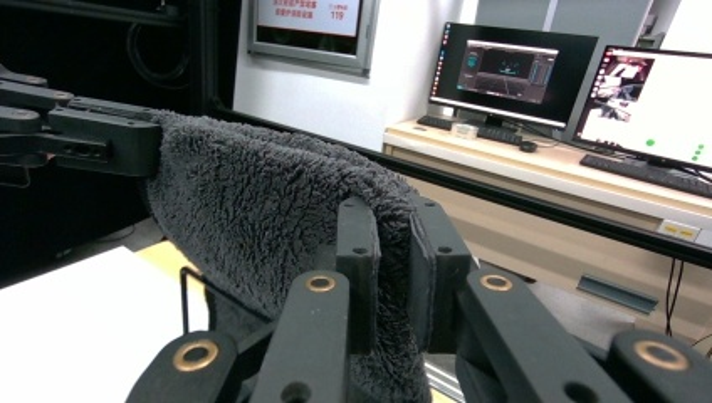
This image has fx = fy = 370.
Operator: Tell me whether the spot at pixel [383, 36] is closer to the camera than the towel at [259, 202]. True or false?
Robot: False
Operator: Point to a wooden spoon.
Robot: No wooden spoon in view
Operator: Is the spot at pixel [128, 313] further away from the camera than the spot at pixel [625, 56]? True or false?
Robot: False
